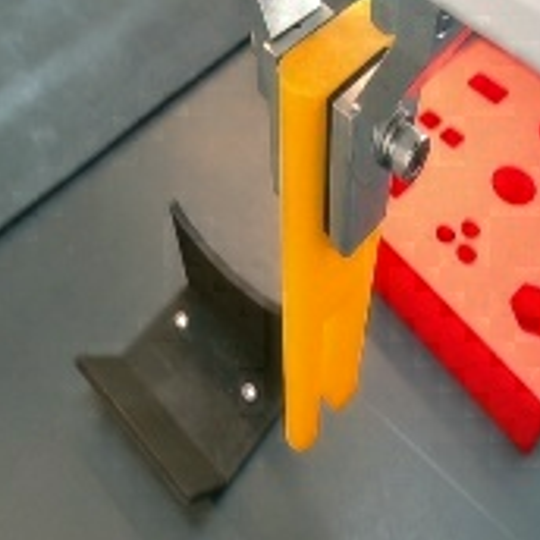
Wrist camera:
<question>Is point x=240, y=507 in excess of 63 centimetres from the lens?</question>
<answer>No.</answer>
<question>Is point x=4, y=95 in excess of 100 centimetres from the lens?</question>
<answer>No.</answer>
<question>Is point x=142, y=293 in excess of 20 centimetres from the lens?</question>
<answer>Yes.</answer>
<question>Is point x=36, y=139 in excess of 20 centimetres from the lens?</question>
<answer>Yes.</answer>
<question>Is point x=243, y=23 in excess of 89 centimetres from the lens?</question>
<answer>No.</answer>
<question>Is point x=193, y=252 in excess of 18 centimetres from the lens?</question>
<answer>Yes.</answer>
